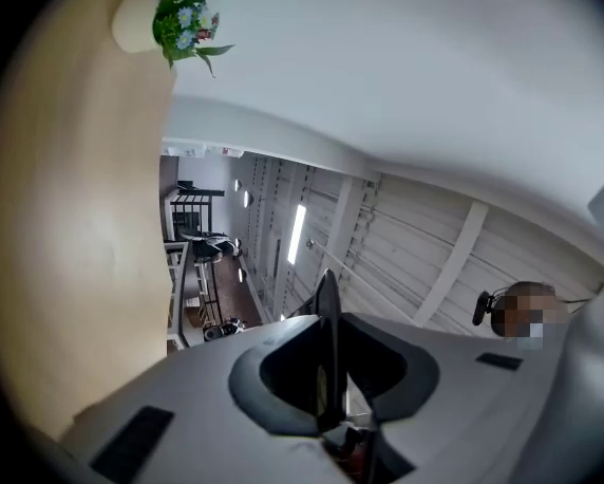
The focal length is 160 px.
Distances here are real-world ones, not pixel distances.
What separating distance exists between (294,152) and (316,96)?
71.8 centimetres

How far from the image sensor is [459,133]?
15.21 inches

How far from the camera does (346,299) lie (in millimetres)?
2835

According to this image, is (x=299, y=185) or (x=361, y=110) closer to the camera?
(x=361, y=110)

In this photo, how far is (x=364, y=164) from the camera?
1669 millimetres

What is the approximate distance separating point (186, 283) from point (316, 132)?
166.9 cm

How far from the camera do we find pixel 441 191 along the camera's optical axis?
1314 mm

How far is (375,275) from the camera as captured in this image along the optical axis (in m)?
2.240

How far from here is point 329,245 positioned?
256.8cm

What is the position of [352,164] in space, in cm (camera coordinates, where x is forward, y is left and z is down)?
(159.6, -54.4, -87.3)

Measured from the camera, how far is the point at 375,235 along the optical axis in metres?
2.186

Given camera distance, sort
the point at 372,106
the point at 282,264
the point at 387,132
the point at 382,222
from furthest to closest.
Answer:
the point at 282,264
the point at 382,222
the point at 387,132
the point at 372,106

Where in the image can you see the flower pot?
(175, 17)

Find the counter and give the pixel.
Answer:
[72,235]

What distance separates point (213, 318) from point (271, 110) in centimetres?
538.3

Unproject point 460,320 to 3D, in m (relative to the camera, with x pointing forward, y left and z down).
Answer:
(1.187, -1.786, 0.956)

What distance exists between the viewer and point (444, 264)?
137.6 cm

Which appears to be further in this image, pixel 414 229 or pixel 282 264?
pixel 282 264

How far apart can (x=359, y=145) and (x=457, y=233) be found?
1.398 m
